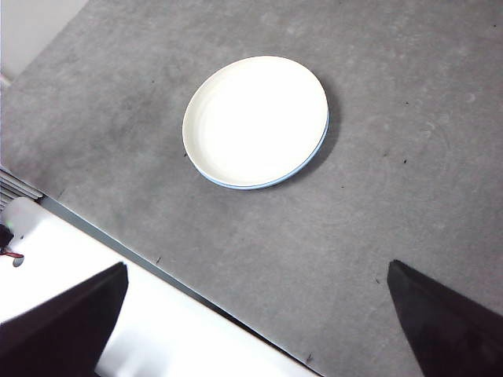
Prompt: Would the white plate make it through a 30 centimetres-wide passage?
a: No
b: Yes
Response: b

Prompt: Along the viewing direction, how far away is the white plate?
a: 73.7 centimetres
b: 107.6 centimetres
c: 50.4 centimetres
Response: c

